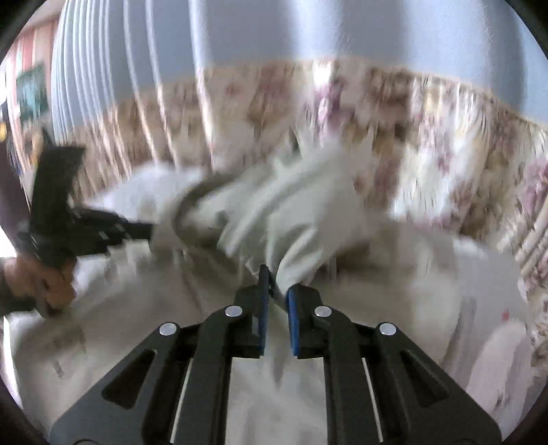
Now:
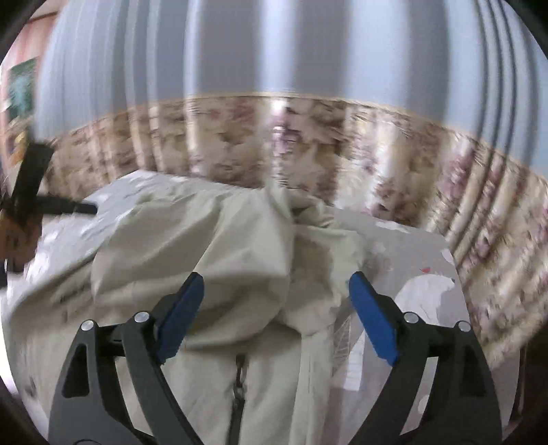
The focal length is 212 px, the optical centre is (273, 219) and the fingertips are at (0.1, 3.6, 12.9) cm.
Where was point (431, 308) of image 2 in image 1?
[503, 370]
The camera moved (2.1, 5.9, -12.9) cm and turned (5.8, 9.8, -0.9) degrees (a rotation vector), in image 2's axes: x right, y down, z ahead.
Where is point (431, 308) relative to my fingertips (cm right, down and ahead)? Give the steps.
Same point in image 1: (503, 370)
Lens distortion: too large to triangulate
Estimated depth ≈ 22.6 cm
Right of the camera ≈ 23.1 cm
Down from the camera ≈ 13.0 cm
Offset = (right, down, depth) − fingertips = (23.1, 13.0, 22.6) − (0.1, 3.6, 12.9) = (23.0, 9.4, 9.7) cm
If I closed now, would that point be between the fingertips? no
